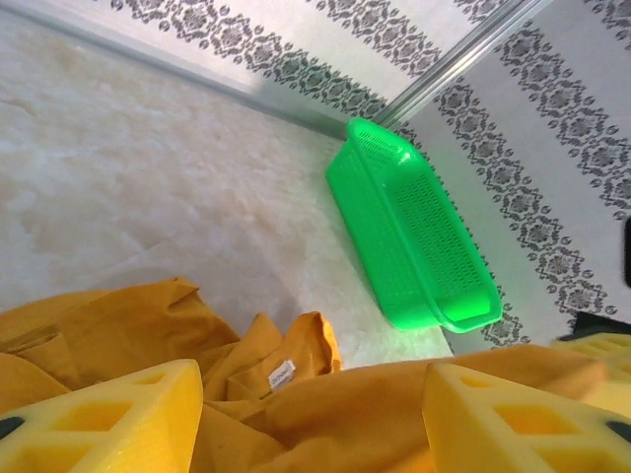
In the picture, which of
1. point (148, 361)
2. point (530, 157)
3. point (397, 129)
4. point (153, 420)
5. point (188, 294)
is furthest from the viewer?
point (397, 129)

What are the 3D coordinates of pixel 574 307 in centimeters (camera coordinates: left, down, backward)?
(-42.2, 10.8, -61.0)

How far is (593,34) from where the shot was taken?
601 millimetres

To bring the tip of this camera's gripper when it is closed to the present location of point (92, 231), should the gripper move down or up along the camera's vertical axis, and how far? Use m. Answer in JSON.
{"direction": "up", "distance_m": 0.042}

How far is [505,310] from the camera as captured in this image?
0.679m

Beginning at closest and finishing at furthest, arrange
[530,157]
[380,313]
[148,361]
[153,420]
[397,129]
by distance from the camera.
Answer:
[153,420] < [148,361] < [380,313] < [530,157] < [397,129]

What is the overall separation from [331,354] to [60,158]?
0.323 metres

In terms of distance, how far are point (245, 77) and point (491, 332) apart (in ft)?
2.005

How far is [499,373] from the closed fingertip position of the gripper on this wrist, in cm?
10.6

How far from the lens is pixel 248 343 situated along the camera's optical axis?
1.107 feet

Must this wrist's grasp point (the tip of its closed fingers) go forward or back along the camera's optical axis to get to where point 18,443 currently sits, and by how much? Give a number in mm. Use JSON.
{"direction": "back", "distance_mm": 36}

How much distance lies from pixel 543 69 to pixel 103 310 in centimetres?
74.0

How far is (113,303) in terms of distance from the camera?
30.5cm

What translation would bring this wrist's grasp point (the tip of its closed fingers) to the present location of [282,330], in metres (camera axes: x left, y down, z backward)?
(0.030, 0.067, -0.340)

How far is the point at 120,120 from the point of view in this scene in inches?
16.80

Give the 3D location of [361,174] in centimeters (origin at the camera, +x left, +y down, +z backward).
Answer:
(-8.0, -9.9, -59.3)

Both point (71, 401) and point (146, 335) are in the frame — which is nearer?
point (71, 401)

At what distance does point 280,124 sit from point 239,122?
0.102 meters

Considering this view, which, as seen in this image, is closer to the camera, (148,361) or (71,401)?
(71,401)

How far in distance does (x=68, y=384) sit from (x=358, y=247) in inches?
17.25

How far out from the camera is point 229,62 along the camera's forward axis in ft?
1.924

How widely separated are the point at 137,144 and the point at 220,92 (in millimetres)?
211

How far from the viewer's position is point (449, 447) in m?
0.079

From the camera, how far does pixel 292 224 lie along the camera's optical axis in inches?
21.41

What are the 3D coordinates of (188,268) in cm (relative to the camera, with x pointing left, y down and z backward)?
(12.1, 2.9, -39.1)

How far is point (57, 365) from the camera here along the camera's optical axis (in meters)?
0.257
